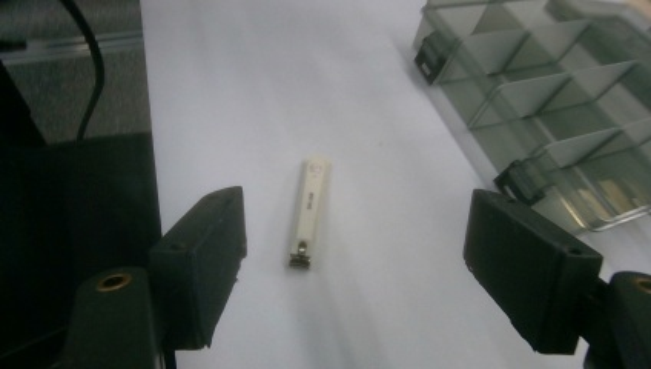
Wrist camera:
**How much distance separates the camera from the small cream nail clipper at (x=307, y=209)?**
0.189 metres

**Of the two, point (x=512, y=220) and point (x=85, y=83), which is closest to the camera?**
point (x=512, y=220)

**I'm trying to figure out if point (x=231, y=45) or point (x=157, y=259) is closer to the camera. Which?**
point (x=157, y=259)

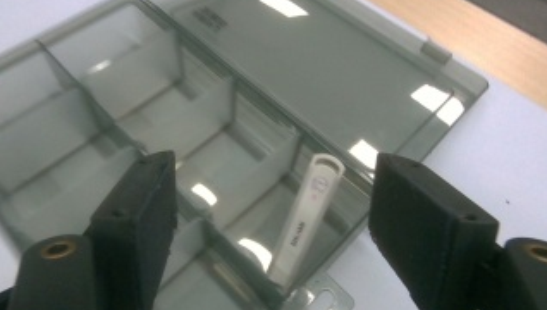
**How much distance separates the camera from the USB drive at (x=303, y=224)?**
0.167 metres

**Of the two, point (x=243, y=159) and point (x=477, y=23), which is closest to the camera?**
point (x=243, y=159)

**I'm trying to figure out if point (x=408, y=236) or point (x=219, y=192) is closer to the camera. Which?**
point (x=408, y=236)

